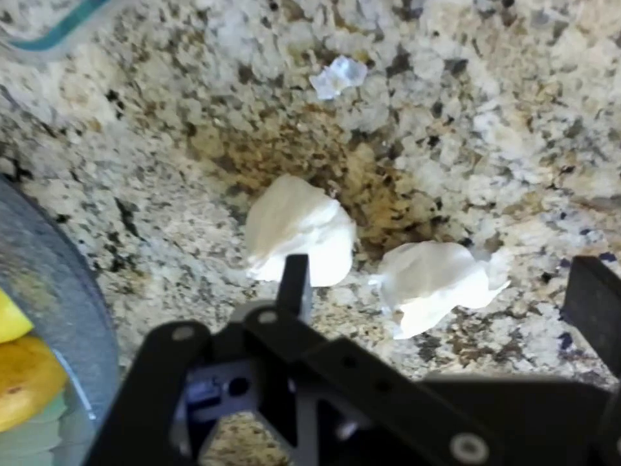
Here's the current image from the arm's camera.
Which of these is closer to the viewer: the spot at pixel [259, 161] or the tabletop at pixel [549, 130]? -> tabletop at pixel [549, 130]
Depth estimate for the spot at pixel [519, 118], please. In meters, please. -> 0.207
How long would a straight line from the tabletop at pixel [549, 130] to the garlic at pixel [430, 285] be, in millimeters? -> 89
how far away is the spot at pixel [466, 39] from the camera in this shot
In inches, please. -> 7.8
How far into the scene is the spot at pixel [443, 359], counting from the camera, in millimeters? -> 290
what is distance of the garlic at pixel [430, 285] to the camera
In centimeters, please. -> 22.2
